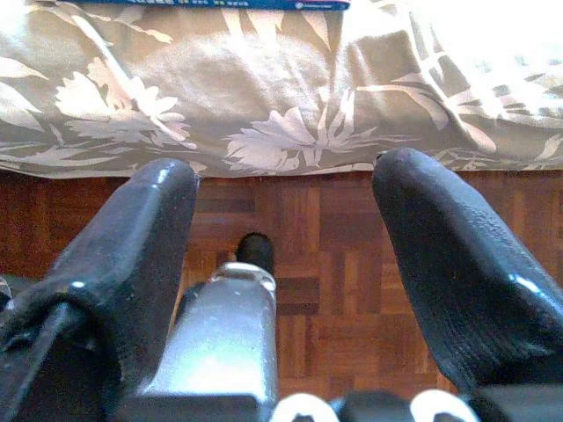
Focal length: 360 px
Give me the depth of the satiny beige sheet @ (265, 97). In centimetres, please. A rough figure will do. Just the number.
30
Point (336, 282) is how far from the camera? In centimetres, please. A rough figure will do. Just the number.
73
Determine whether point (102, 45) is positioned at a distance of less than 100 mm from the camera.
No
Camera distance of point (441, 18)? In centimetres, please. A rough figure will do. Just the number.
27
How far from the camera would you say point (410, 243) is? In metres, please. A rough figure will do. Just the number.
0.08
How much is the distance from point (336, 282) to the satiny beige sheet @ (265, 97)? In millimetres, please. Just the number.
512
